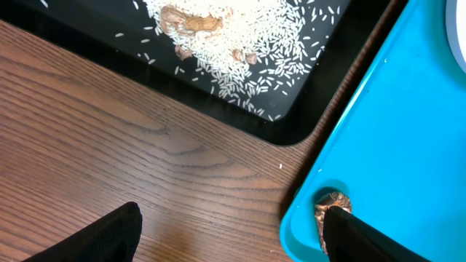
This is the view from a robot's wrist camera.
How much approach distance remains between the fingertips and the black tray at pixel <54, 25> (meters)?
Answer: 0.126 m.
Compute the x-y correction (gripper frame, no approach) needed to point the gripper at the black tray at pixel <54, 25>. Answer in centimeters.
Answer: 13.7 cm left, then 6.7 cm up.
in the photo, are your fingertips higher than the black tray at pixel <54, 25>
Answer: No.
